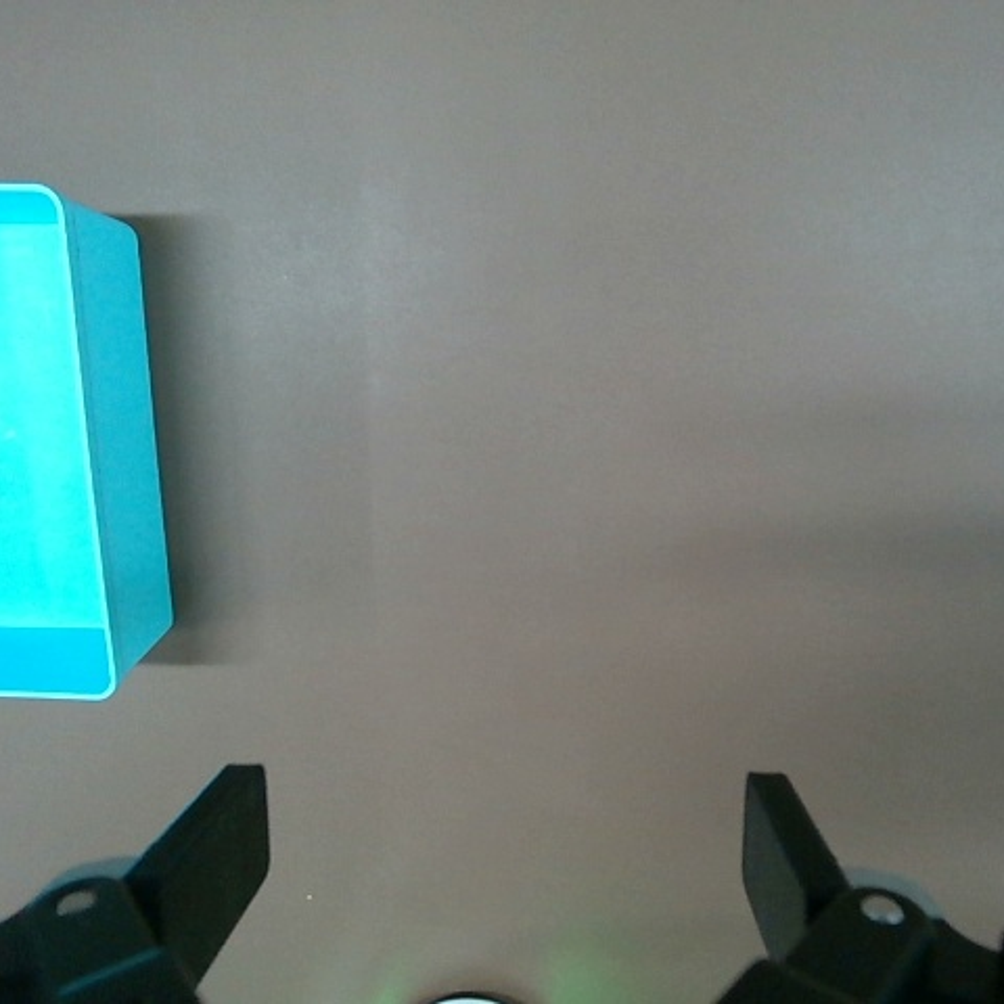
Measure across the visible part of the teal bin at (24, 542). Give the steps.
Actual size ≈ 32.6 cm
Edge pixels: (27, 185), (27, 695)
Size in the image = 695 − 185 = 510 px
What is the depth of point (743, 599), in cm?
61.1
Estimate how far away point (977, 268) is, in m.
0.557
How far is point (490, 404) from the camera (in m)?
0.584
